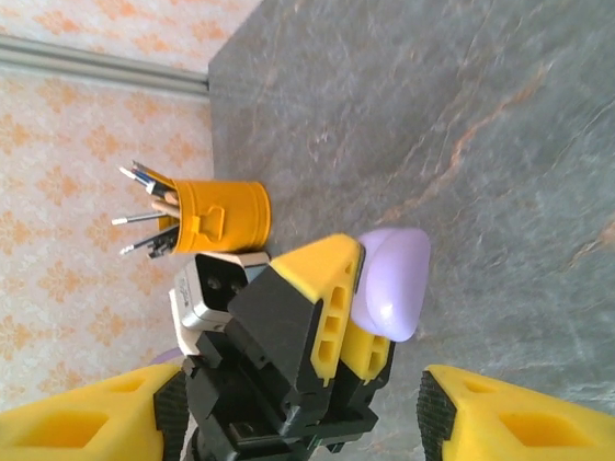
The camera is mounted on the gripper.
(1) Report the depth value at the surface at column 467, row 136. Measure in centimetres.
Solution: approximately 30.4 cm
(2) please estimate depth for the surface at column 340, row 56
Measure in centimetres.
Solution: approximately 41.9 cm
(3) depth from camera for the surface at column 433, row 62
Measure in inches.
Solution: approximately 12.9 in
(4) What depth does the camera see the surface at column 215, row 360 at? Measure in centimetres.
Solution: approximately 20.2 cm
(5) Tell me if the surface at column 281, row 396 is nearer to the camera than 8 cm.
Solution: no
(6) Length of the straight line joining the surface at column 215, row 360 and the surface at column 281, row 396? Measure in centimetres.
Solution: approximately 3.8 cm
